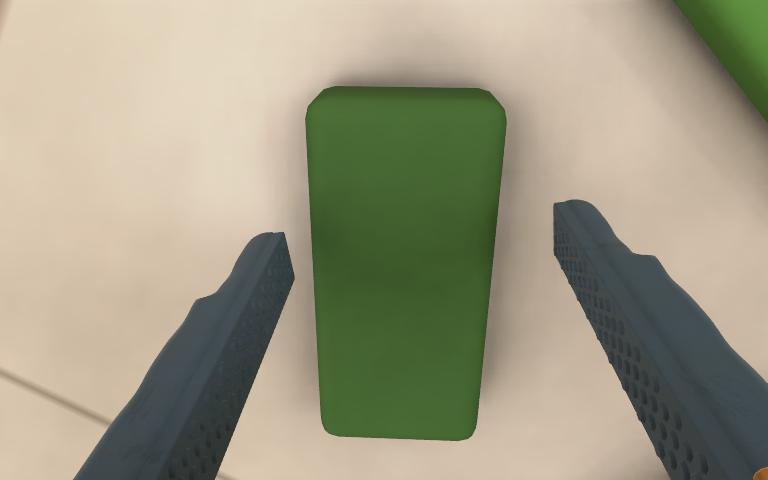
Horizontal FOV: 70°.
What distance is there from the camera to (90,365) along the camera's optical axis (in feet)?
0.833

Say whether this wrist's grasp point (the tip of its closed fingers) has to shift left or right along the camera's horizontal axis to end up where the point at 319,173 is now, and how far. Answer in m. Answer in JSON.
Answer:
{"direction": "left", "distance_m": 0.031}

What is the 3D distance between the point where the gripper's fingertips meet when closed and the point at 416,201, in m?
0.018

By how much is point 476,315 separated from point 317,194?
71 millimetres

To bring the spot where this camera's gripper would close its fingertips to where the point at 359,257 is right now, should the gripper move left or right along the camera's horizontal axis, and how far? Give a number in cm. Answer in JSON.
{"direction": "left", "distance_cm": 1.9}

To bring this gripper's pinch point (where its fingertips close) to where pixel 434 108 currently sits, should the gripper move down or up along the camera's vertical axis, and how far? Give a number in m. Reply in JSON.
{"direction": "up", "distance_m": 0.041}

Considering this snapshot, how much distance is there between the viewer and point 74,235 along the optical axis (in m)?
0.226

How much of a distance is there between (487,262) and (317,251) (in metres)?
0.059

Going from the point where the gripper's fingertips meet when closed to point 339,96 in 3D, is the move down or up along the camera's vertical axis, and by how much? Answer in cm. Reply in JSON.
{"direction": "up", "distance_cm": 4.6}

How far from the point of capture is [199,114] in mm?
203

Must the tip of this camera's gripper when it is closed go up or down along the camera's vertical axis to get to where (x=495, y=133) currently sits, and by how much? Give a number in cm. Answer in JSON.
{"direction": "up", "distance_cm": 3.4}

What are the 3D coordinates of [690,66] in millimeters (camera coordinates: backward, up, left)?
(-189, 60, -105)

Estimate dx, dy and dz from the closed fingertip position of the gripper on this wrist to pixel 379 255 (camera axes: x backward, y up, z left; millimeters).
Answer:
(-20, -5, 12)

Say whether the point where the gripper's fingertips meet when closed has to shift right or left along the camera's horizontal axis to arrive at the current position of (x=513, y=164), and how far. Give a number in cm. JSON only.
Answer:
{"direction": "right", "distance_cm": 3.8}

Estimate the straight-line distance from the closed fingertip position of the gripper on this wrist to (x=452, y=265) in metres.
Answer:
0.026

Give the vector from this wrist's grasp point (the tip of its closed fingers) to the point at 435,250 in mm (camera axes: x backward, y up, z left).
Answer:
(-19, -3, -7)

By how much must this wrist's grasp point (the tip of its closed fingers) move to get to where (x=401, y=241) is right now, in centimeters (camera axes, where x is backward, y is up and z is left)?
(-1.8, 0.0, 0.5)

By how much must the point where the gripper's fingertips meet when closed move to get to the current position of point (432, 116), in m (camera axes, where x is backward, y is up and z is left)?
(-0.001, 0.039, -0.004)

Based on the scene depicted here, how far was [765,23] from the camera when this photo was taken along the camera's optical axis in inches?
6.04

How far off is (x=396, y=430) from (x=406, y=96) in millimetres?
131
